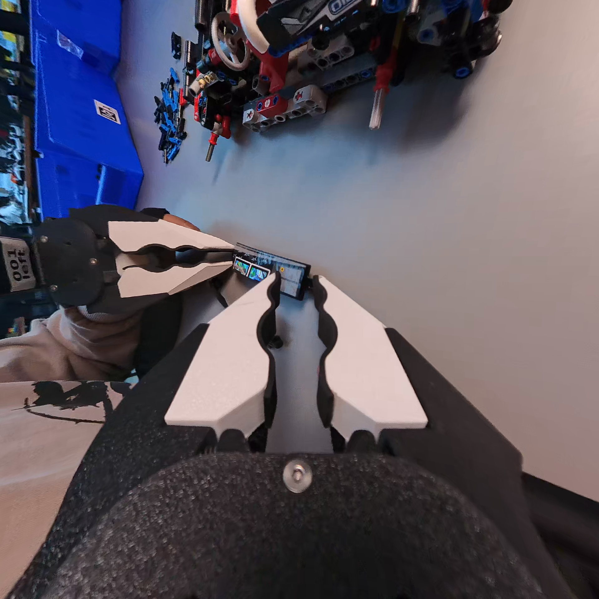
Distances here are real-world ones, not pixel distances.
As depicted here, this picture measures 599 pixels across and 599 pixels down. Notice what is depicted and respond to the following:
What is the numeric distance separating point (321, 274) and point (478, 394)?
101 millimetres

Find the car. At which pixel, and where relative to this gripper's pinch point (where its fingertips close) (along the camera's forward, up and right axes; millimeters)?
(324, 65), offset (-13, 116, 14)

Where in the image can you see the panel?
(272,267)

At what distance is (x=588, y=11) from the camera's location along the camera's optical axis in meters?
0.084

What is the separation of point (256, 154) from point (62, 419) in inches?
13.45

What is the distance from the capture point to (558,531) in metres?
0.082

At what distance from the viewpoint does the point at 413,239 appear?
0.124 meters

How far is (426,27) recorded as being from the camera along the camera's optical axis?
99mm

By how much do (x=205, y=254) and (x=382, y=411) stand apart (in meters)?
0.247

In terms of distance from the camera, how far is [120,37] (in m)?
0.441

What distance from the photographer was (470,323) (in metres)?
0.109

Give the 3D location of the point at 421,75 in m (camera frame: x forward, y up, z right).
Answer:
(0.119, 0.106, 0.058)

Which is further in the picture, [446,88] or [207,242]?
[207,242]

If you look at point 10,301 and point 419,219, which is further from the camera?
point 10,301

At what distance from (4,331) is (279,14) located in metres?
6.768

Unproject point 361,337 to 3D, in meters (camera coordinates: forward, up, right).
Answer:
(0.089, -0.013, 0.022)

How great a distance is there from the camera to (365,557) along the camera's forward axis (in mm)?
40

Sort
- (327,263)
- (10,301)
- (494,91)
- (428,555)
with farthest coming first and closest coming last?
(10,301), (327,263), (494,91), (428,555)

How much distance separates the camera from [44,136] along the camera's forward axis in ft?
1.645
